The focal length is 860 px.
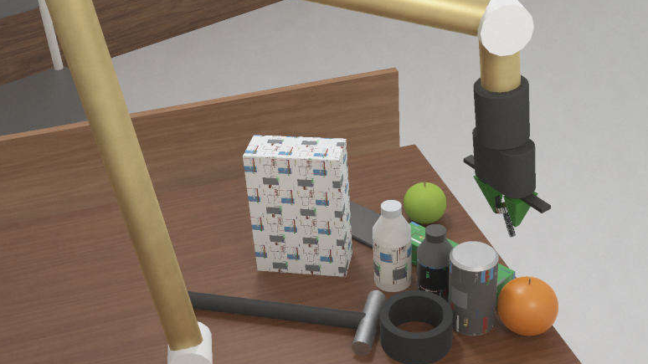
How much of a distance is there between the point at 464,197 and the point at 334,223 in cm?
160.0

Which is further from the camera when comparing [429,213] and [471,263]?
[429,213]

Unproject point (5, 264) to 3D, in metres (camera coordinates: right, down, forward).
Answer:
(-0.523, 0.136, 1.412)

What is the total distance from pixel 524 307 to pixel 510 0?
1.616 feet

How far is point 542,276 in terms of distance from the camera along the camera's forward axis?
2.445 metres

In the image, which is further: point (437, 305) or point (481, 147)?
point (437, 305)

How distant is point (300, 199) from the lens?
1.265 metres

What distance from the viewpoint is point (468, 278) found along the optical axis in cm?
114.2

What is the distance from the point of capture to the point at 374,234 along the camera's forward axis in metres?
1.255

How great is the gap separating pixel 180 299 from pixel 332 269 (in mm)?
410

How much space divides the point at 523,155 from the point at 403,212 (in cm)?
59.7

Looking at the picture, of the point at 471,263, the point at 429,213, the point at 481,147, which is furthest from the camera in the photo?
the point at 429,213

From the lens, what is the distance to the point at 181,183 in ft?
5.610

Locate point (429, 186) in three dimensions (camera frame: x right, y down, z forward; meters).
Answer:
(0.174, 0.007, 1.413)

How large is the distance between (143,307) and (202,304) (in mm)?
98

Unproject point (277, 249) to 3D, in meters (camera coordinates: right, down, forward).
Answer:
(-0.072, 0.105, 1.325)

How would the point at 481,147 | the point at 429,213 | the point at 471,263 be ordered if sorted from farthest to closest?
the point at 429,213 > the point at 471,263 > the point at 481,147

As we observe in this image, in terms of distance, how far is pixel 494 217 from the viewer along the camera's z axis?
270.3 centimetres

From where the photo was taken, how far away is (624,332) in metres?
2.232

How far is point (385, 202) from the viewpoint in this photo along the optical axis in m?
1.248

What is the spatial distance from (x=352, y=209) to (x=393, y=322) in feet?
0.993

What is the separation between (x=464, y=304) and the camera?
1169 mm
